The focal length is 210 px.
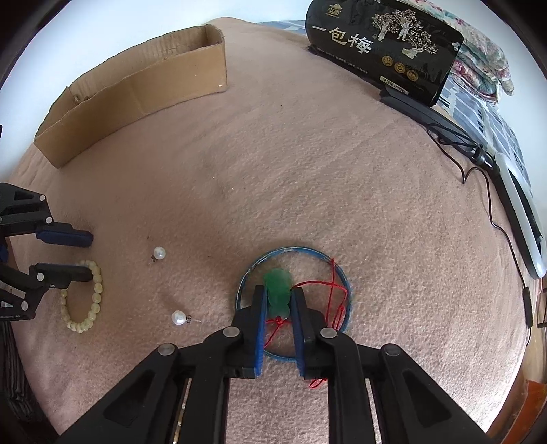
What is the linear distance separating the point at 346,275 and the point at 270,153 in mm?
108

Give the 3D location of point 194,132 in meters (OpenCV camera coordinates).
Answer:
(-0.074, -0.097, 0.166)

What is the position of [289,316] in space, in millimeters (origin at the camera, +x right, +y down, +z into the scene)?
(8, 46, 117)

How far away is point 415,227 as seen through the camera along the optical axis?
144 mm

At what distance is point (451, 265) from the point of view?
0.13 m

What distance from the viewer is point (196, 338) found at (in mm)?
110

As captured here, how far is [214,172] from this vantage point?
0.492ft

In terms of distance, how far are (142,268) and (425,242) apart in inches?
8.41

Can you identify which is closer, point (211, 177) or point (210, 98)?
point (211, 177)

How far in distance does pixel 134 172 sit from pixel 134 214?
0.04 m

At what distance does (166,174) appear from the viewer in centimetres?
14.8

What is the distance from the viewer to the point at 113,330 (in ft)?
0.34

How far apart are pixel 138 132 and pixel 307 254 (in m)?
0.21

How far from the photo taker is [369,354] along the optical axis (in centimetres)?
7.0

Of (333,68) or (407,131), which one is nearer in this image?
(407,131)

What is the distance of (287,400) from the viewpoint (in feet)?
0.32

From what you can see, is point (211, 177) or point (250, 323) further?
point (211, 177)

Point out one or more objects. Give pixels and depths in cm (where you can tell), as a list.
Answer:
- green pendant (276,281): 12.0 cm
- blue bangle (301,248)
